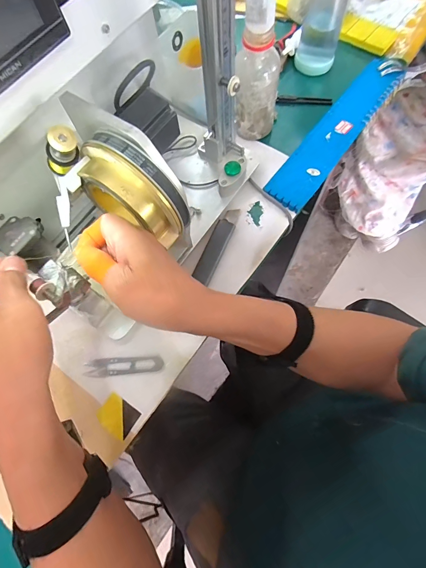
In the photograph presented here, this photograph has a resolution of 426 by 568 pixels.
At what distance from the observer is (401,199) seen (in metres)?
0.99

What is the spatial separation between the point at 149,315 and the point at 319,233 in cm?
113.4

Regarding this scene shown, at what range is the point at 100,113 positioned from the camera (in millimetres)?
273

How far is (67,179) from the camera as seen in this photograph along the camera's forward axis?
0.28 meters

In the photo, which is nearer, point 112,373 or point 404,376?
point 404,376

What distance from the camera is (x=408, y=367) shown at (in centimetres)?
31.7

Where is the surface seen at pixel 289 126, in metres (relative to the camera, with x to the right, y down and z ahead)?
(0.128, -0.264, 0.517)

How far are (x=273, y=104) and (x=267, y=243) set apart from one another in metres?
0.21

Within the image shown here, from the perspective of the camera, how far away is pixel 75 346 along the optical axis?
40.9 centimetres

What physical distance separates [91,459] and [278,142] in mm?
506

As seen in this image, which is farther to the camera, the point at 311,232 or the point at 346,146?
the point at 311,232

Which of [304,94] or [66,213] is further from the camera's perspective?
[304,94]

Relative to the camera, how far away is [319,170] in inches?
18.74

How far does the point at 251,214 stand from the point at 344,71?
0.35 metres

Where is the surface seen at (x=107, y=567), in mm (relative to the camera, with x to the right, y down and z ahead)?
(-81, 217, 237)

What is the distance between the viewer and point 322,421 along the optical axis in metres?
0.41

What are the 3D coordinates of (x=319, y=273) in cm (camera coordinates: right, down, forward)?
(41.0, -4.1, 119.0)

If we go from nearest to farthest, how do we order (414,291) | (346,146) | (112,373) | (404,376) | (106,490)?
(106,490) → (404,376) → (112,373) → (346,146) → (414,291)

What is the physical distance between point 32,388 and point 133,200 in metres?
0.17

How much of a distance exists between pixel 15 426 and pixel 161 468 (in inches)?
15.59

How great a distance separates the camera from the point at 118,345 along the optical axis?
1.345 ft

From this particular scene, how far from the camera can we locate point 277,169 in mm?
487

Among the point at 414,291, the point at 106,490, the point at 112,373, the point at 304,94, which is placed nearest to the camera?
the point at 106,490
